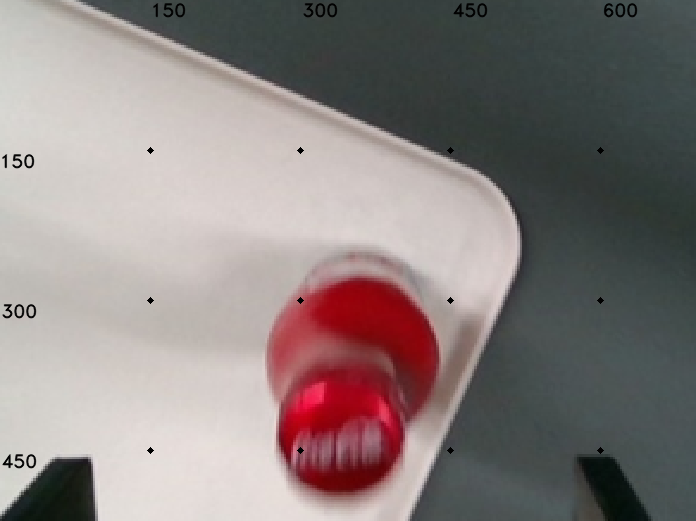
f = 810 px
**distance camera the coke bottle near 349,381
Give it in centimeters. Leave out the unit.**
18.3

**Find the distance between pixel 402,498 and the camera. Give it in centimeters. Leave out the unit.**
36.1

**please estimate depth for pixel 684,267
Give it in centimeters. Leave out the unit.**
35.1

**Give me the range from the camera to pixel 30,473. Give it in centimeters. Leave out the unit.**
36.2

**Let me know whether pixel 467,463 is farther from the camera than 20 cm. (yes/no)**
Yes.

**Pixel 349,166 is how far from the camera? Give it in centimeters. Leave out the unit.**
34.6

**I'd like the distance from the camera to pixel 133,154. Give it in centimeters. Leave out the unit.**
34.8

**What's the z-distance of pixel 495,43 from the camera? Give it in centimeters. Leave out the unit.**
34.2

